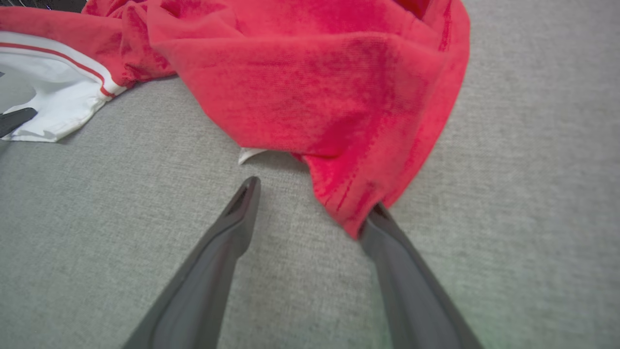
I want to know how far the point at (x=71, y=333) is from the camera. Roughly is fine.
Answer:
Looks like 4 in.
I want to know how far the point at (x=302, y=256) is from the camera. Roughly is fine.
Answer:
Looks like 4 in.
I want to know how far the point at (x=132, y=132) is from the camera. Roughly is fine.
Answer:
Looks like 6 in.
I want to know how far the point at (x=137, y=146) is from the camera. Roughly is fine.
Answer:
Looks like 6 in.
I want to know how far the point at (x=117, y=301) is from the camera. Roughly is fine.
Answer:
Looks like 4 in.
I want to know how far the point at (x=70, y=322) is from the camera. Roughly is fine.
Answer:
Looks like 4 in.
